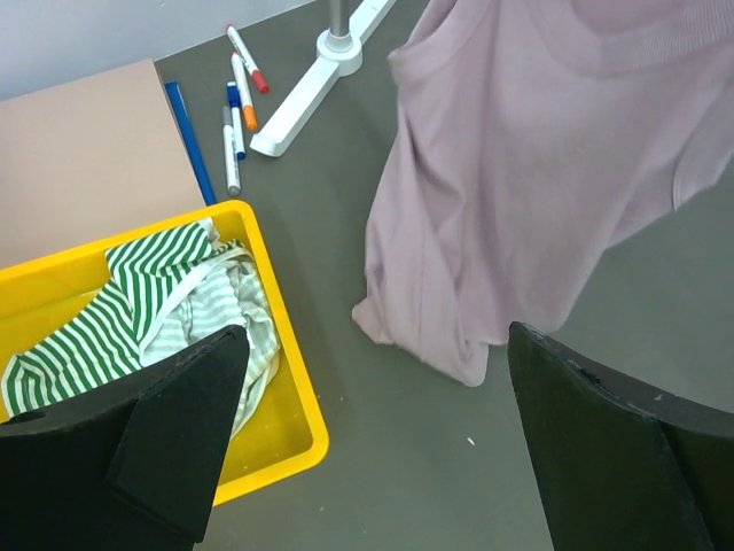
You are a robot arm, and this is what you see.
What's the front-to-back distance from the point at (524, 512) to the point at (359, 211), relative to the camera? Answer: roughly 4.4 in
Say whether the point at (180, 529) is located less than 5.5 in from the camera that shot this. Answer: yes
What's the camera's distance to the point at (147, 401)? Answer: roughly 3.4 in
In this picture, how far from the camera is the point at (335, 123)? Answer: roughly 21.3 in
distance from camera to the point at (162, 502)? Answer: roughly 3.6 in
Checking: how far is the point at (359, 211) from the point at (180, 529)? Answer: roughly 16.3 in
